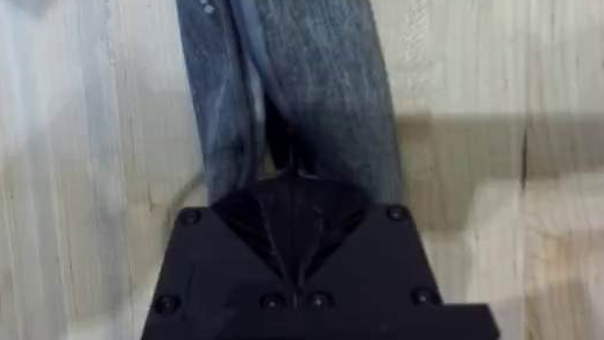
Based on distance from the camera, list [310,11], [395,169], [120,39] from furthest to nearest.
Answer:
[120,39], [395,169], [310,11]

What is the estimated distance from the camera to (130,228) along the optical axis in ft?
0.875

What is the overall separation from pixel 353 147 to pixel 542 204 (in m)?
0.103

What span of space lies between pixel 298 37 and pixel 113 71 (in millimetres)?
134

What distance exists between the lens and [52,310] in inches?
11.36

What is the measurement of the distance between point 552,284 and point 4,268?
340 mm

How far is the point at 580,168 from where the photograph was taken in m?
0.211

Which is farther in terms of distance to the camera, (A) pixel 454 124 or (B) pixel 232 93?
(A) pixel 454 124

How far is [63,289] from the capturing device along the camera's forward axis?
28.4 centimetres

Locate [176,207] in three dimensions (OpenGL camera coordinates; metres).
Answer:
(-0.077, -0.023, -0.259)

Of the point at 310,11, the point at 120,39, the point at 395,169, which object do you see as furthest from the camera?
the point at 120,39

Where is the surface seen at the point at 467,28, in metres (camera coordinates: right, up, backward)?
(0.082, 0.071, -0.211)

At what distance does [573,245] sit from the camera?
21.7cm

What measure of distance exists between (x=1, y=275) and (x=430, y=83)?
0.307 metres

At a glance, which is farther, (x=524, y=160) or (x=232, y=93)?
(x=524, y=160)

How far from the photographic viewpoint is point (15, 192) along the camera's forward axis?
28.1cm

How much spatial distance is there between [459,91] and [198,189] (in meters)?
0.155

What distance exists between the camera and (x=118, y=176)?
0.263 meters

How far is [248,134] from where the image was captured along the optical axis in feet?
0.612

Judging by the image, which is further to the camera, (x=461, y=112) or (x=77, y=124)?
(x=77, y=124)

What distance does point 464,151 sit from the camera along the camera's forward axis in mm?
221

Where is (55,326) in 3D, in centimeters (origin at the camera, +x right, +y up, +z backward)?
(-16.8, -10.7, -29.0)

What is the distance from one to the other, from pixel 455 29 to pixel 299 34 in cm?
8.5
